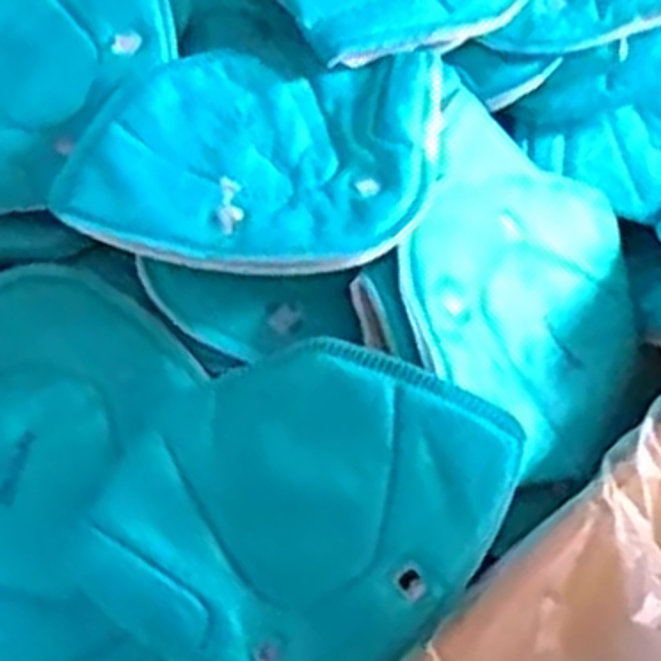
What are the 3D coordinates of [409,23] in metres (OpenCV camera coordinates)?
(0.028, -0.110, 0.473)

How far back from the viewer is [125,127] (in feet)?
1.457

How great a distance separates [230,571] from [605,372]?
5.91 inches

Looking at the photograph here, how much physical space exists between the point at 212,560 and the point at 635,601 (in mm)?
126

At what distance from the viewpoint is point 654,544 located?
0.402 m

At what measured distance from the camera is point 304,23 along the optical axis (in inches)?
18.48

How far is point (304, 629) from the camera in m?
0.400

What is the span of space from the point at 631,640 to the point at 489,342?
102mm

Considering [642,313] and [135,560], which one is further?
[642,313]

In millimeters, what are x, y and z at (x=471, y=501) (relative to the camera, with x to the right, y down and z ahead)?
(42, 51, 398)

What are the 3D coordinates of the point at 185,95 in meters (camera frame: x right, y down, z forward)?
(-0.050, -0.081, 0.455)

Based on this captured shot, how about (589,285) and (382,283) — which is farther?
(589,285)

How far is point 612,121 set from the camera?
515 mm

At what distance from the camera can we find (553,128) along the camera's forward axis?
0.506 meters

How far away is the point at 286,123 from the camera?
454 mm

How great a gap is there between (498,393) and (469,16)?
0.143m

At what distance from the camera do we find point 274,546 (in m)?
0.399

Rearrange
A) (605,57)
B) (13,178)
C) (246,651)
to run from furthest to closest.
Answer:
(605,57)
(13,178)
(246,651)

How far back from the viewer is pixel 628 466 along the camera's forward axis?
40.9 cm

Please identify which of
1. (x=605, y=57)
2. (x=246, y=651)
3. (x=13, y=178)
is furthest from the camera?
(x=605, y=57)

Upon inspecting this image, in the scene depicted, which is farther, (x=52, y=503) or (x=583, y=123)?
(x=583, y=123)

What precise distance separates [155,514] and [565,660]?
0.129 meters

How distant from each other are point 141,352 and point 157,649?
0.299ft
